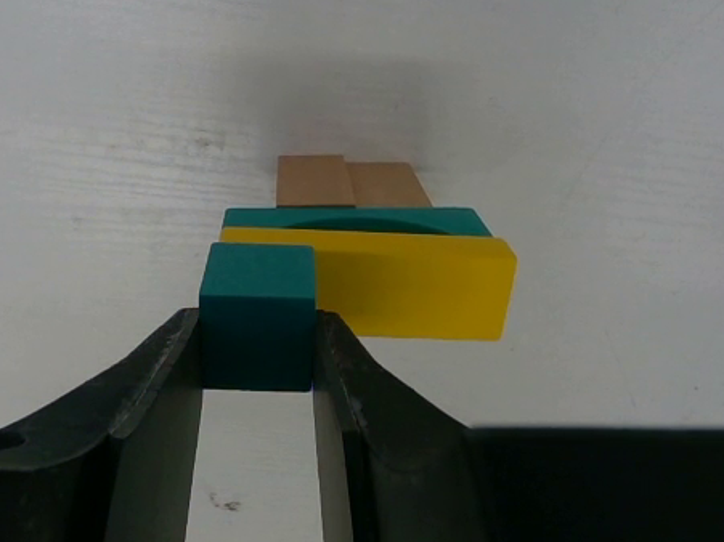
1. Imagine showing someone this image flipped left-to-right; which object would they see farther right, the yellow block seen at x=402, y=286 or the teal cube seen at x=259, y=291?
The teal cube
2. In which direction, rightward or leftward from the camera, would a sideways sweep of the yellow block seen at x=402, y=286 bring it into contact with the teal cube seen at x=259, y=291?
Leftward
